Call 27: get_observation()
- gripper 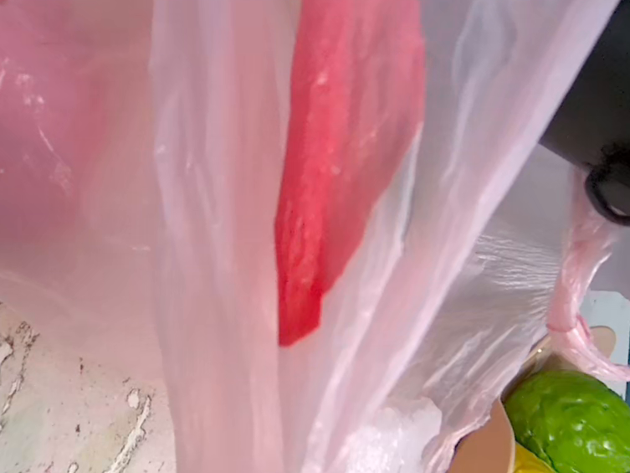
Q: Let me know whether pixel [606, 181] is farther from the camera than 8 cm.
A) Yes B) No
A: A) Yes
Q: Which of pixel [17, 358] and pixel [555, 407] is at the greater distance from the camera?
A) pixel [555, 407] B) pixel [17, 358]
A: A) pixel [555, 407]
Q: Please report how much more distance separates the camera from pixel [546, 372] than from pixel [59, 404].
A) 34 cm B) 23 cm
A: B) 23 cm
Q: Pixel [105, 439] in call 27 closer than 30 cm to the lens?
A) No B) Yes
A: B) Yes
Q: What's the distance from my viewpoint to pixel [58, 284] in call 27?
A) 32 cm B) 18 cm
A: B) 18 cm
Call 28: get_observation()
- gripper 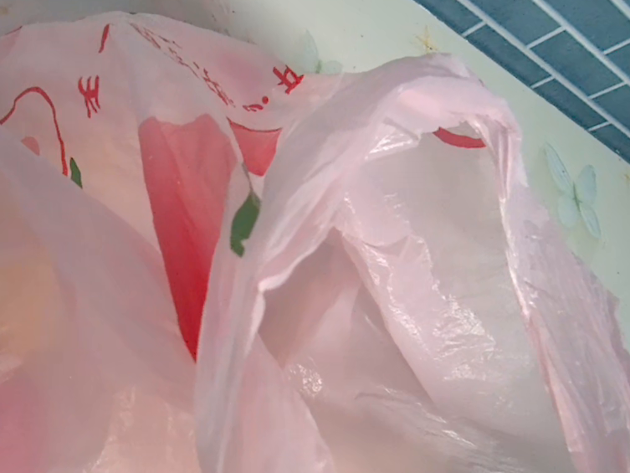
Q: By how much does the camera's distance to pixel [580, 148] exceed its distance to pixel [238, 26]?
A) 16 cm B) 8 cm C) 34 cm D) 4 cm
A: C) 34 cm
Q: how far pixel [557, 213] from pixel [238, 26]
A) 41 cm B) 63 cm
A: A) 41 cm
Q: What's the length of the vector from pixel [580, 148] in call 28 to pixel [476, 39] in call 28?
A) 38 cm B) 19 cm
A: B) 19 cm
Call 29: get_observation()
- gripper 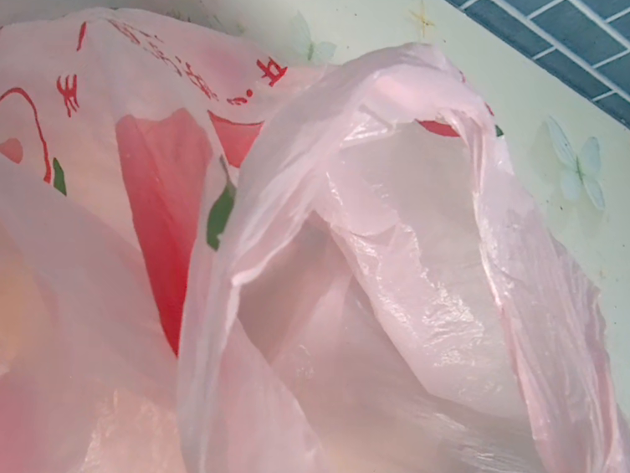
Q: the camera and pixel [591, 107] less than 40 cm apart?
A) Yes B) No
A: B) No
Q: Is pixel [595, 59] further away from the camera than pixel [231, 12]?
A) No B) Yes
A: B) Yes
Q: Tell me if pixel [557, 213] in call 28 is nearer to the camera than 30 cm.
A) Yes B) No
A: B) No
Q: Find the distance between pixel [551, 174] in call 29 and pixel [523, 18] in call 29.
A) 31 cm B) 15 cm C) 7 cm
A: B) 15 cm
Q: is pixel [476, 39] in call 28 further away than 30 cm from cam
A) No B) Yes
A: B) Yes
